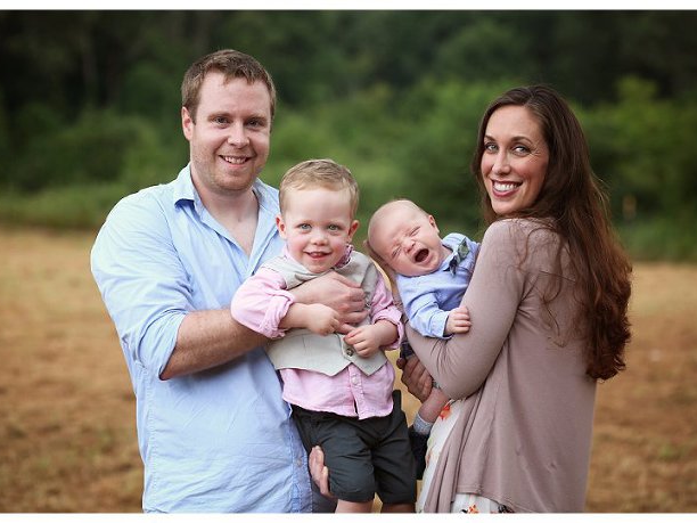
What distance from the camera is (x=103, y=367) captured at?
963 cm

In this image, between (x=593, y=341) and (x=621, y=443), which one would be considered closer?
(x=593, y=341)

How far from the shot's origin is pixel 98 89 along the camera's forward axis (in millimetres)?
24337

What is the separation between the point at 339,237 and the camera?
8.34ft

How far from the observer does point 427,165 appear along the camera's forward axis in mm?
17259

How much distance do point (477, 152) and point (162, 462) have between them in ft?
4.02

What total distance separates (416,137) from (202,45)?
31.4 ft

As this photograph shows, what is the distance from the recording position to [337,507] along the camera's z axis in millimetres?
2558

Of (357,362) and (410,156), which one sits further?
(410,156)

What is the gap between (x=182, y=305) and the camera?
8.23 feet

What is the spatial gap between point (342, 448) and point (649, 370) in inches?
299

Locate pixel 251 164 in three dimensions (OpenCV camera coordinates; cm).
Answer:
(-28, -28, 272)

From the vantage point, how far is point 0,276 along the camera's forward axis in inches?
524

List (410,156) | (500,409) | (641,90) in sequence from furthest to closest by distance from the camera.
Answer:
1. (641,90)
2. (410,156)
3. (500,409)

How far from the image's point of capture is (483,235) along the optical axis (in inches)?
101

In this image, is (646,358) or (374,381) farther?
(646,358)

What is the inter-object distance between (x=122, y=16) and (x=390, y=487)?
2304cm

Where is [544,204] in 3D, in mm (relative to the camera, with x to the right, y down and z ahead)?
(513, -149, 2487)

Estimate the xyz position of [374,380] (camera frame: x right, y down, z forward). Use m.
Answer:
(0.07, 0.32, 2.56)

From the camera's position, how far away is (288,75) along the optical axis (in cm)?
2469

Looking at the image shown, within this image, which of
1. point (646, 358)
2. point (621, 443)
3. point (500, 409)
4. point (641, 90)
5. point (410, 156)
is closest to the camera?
point (500, 409)

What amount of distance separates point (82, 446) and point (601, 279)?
5.86 metres

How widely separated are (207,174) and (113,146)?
19.5 meters
